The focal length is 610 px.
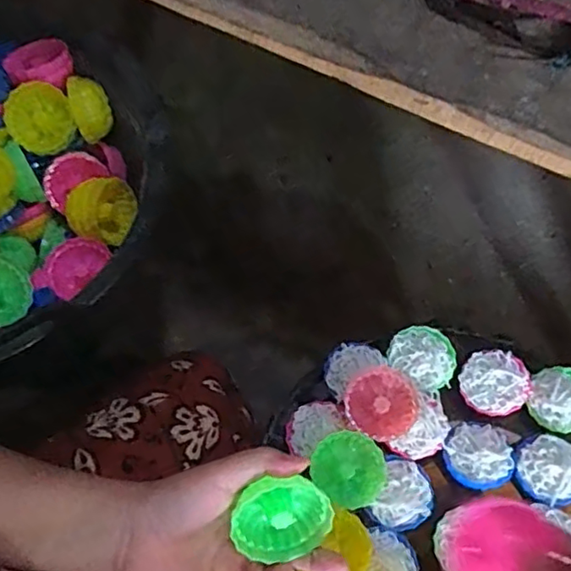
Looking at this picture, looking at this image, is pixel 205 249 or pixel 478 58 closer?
pixel 478 58

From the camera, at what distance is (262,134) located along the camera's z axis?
41.16 inches

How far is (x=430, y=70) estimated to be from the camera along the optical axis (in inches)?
19.20

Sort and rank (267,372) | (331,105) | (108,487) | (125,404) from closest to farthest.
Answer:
(108,487) < (125,404) < (267,372) < (331,105)

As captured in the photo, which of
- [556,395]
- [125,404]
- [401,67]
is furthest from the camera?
[125,404]

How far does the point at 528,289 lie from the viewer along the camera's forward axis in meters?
0.950

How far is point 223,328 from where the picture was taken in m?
0.876

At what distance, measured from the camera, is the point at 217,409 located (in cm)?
62.7

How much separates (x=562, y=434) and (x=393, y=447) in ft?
0.513

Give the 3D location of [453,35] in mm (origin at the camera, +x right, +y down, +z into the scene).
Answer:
(133, -196, 509)

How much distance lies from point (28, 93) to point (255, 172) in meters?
0.512

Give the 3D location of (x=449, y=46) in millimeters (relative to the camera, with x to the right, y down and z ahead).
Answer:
(130, -187, 508)

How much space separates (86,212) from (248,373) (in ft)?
1.192

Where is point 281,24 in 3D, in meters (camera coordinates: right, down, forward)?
(-0.003, -0.203, 0.507)

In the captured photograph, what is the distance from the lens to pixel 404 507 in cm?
48.5

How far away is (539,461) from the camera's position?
0.514 meters

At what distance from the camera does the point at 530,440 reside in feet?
1.730

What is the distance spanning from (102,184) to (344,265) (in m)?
0.400

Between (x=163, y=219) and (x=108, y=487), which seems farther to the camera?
(x=163, y=219)

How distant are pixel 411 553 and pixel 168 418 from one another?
0.265 m

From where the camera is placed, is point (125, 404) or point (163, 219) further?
point (163, 219)

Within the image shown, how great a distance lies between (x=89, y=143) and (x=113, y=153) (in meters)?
0.027

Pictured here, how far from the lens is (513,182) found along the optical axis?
1.000m
